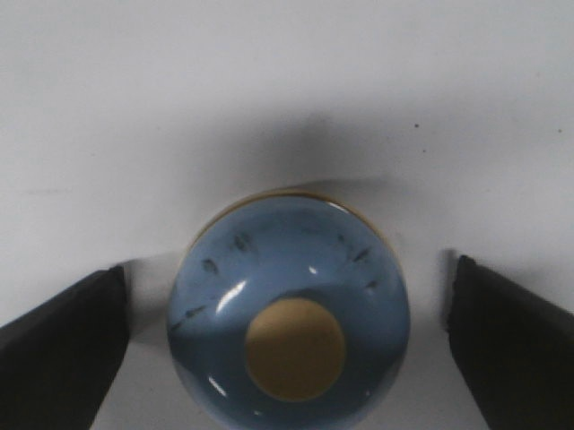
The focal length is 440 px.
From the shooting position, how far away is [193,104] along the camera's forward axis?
0.13 metres

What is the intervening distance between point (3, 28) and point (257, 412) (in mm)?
128

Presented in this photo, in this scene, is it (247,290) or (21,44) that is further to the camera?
(21,44)

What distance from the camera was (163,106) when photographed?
0.13m

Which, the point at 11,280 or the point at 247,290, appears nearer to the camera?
the point at 247,290

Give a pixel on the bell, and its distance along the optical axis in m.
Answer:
(289, 313), 0.088 m

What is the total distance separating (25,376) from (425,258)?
0.10 metres

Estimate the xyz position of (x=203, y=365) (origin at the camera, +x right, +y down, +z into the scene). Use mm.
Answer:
(-18, 37, 95)

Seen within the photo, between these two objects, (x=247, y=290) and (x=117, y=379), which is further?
(x=117, y=379)

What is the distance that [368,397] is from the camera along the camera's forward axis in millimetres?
96

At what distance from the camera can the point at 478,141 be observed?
0.436 feet

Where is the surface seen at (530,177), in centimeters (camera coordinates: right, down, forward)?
(7.3, -0.5, 13.3)

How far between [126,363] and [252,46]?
0.10m

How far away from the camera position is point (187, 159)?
131 millimetres

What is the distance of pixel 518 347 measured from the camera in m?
0.08

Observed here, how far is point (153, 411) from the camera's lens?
0.420ft

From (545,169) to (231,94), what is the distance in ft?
0.32

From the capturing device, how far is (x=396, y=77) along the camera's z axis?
0.436ft
